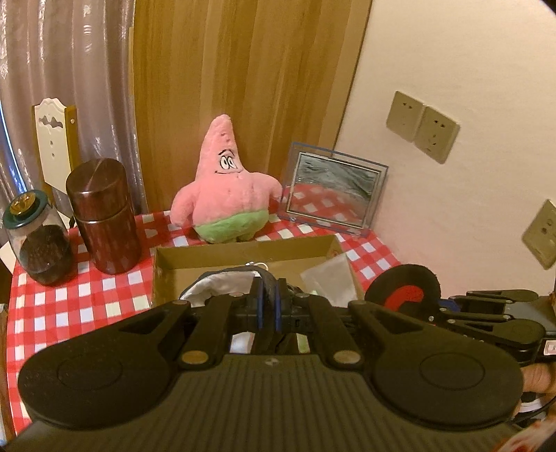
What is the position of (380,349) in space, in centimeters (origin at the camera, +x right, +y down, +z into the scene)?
(3.1, 3.7, 6.3)

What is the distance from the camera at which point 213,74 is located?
427mm

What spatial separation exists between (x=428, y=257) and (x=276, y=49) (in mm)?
543

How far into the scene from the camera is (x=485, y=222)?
35.1cm

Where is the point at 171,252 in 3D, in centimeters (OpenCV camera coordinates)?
(-17.4, 5.6, 42.6)

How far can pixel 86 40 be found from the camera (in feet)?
2.402

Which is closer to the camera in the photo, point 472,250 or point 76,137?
point 472,250

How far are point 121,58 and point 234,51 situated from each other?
2.996 ft

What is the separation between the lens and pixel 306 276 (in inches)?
18.74

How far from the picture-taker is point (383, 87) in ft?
1.635

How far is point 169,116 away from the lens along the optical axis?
1.457ft

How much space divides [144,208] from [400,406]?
62.5 cm

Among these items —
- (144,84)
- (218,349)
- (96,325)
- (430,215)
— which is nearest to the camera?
(218,349)

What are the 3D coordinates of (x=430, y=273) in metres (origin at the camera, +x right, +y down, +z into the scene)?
(0.151, 0.050, 0.208)

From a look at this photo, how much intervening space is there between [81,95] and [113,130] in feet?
0.883

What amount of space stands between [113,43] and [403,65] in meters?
1.185

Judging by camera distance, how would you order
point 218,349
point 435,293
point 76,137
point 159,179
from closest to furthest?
point 218,349
point 435,293
point 159,179
point 76,137

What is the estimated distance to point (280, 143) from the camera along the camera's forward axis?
0.609m

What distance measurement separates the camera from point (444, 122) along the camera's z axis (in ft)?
1.264

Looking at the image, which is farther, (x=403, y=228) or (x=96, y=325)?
(x=403, y=228)

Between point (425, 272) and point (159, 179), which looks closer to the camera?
point (425, 272)

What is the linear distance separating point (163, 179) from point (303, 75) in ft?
1.264

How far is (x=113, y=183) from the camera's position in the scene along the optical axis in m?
0.341
